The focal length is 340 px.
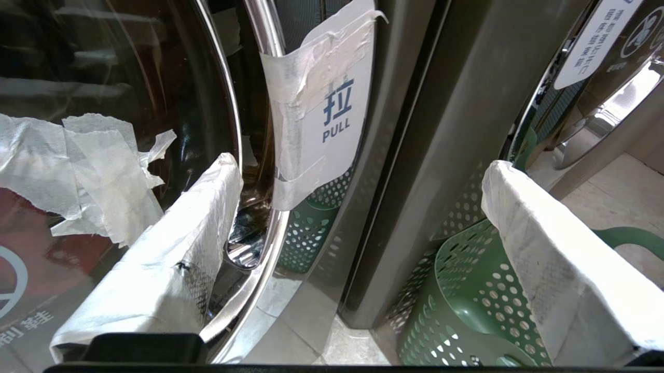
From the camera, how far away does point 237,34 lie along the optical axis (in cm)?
16.8

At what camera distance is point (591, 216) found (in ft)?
3.392

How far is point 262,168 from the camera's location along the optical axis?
236mm

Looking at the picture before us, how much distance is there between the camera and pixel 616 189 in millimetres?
1128

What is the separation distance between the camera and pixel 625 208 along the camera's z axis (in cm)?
108.1

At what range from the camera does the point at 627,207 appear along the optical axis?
1.082 meters

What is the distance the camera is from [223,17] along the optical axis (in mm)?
159

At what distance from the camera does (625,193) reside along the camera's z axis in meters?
1.124
